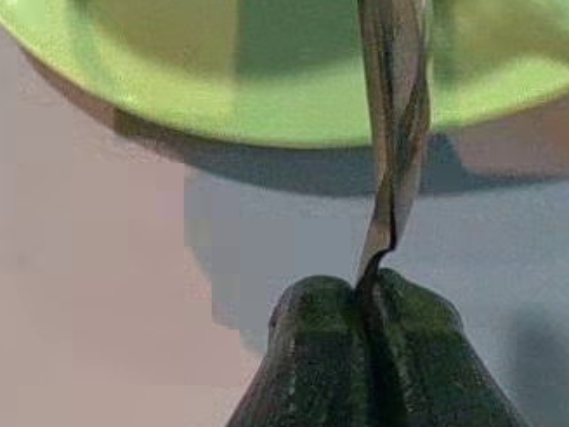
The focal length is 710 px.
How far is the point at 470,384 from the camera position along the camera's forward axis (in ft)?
0.228

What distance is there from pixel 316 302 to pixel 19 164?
0.511ft

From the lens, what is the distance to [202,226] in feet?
0.607

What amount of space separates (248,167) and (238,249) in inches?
0.83

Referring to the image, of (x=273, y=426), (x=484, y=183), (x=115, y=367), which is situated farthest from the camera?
(x=115, y=367)

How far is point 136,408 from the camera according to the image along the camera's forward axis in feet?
0.654

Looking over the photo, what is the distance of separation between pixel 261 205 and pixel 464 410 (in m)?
0.115

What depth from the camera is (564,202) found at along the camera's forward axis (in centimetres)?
14.3

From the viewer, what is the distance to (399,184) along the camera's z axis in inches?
3.35

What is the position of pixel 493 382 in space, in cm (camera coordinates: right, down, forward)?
(2.2, 1.8, 7.2)

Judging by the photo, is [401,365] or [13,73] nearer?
[401,365]

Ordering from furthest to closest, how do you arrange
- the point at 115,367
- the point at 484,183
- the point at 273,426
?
the point at 115,367 → the point at 484,183 → the point at 273,426

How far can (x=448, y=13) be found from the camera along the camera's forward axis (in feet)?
0.483

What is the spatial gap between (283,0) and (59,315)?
0.376 ft

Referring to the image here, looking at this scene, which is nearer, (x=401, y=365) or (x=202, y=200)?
(x=401, y=365)

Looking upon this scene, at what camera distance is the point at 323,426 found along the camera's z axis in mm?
66

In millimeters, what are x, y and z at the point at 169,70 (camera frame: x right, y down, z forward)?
(-29, -36, 179)

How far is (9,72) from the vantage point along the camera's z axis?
217mm

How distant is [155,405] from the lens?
196 millimetres

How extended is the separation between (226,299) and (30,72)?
0.094 metres

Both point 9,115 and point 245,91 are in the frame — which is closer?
point 245,91

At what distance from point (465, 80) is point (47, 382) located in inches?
6.12

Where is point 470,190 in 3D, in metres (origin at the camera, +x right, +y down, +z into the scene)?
(0.040, -0.005, 0.151)
